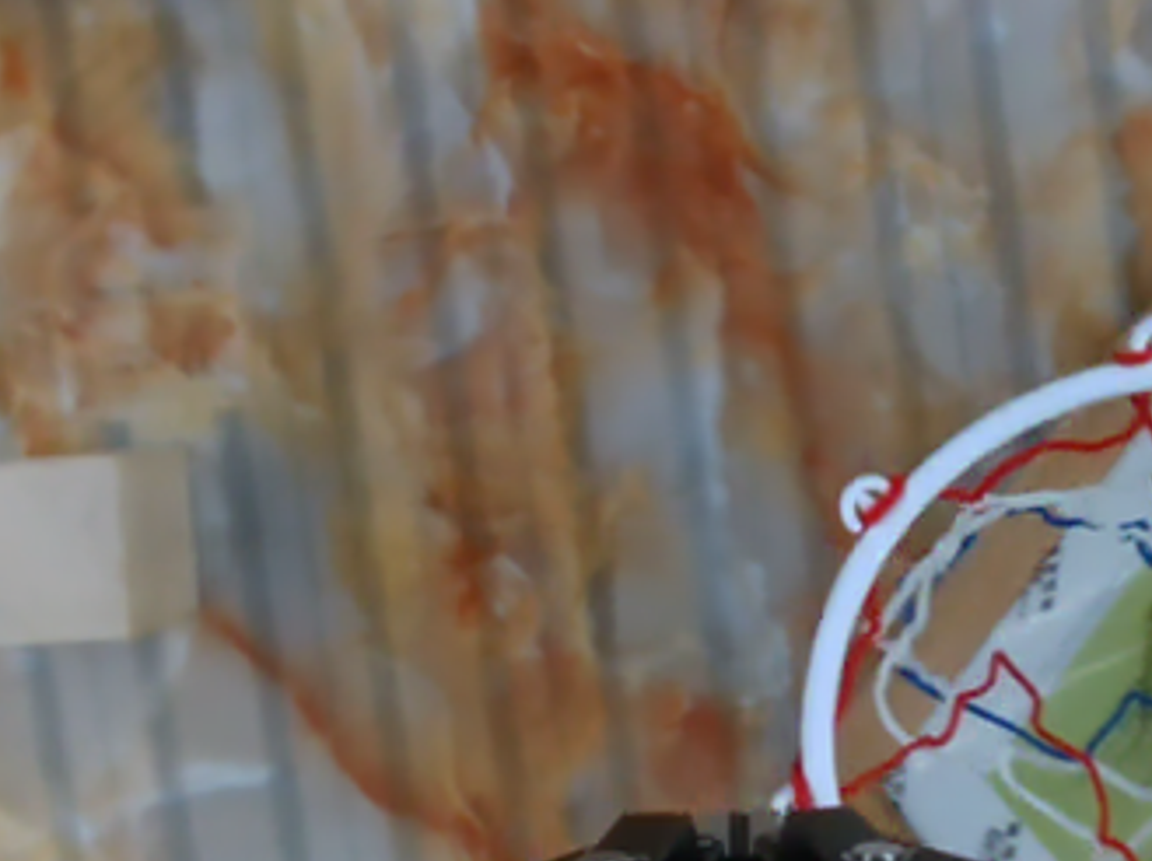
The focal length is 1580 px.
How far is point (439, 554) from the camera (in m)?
0.56
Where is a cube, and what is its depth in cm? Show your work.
Position in the image: (64, 530)
Opposite edges: (60, 461), (76, 639)
Size in the image = sqrt((76 - 60)^2 + (639 - 461)^2) = 179 px
Physical size: about 5.7 cm
Distance = focal length * physical size / size in the image = 1580 * 5.7 / 179 = 50.3 cm
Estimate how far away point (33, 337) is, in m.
0.56
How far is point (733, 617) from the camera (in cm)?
56.3
